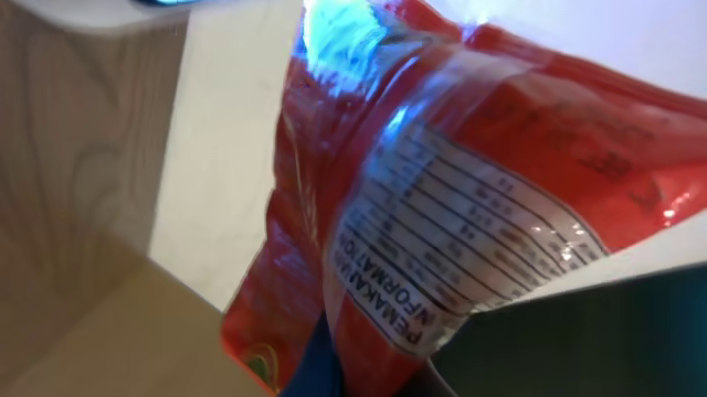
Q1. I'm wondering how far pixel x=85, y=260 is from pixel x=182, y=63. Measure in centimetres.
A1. around 27.3 cm

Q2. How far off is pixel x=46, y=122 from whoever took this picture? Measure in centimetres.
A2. around 22.1 cm

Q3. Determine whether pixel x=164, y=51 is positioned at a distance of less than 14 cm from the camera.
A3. no

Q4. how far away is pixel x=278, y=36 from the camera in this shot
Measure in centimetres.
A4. around 26.7 cm

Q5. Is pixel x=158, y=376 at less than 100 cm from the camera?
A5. yes

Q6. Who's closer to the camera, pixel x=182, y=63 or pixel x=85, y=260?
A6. pixel x=182, y=63

